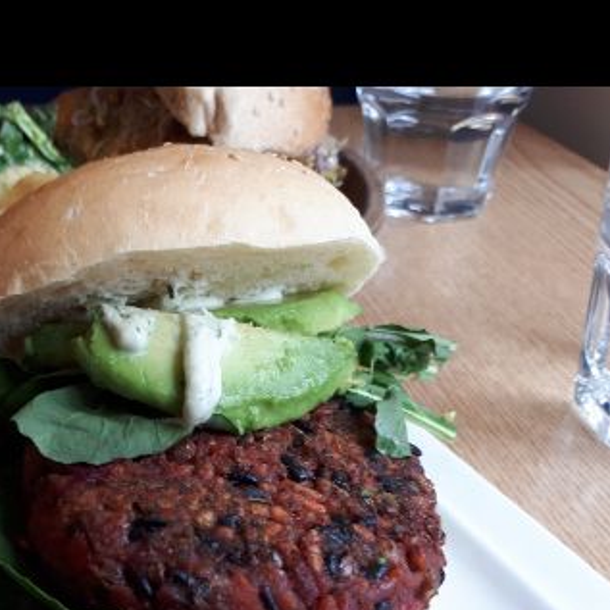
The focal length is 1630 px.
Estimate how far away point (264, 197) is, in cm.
36.8
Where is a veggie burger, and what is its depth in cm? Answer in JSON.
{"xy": [174, 482], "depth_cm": 33.9}
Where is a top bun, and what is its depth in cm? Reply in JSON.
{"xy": [149, 243], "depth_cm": 35.6}
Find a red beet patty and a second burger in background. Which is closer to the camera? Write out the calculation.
Red beet patty: pixel (249, 541), depth ≈ 32.6 cm
Second burger in background: pixel (193, 120), depth ≈ 55.6 cm
Depths: 32.6 < 55.6
Closer to the camera: red beet patty
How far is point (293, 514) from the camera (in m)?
0.334
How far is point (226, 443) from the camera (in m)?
0.351
